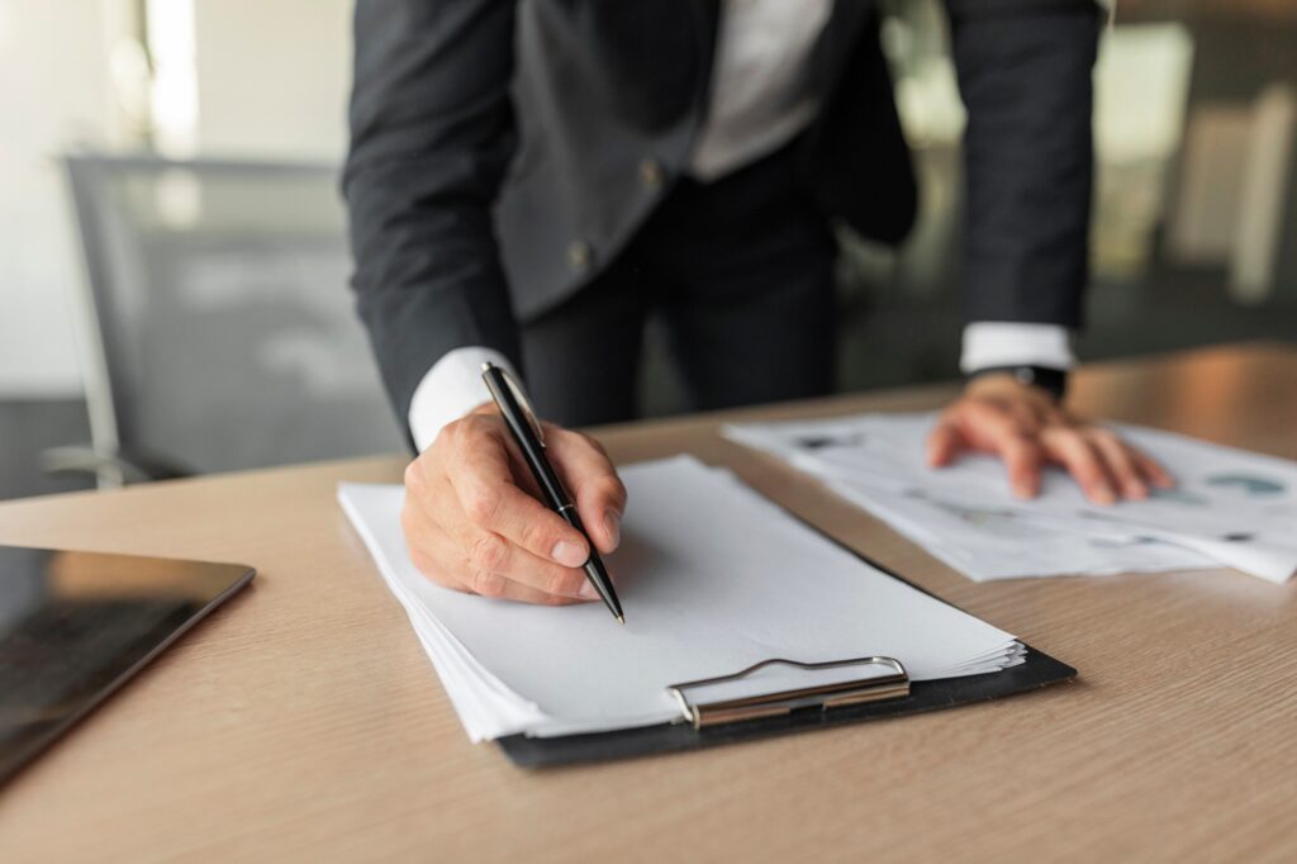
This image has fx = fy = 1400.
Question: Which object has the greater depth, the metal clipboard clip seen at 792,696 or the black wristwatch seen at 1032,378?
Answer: the black wristwatch

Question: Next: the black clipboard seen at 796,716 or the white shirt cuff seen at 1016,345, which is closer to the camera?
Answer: the black clipboard

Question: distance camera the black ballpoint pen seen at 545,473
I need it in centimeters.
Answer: approx. 63.0 cm

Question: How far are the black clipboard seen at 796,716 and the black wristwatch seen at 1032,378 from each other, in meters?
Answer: approx. 0.518 m

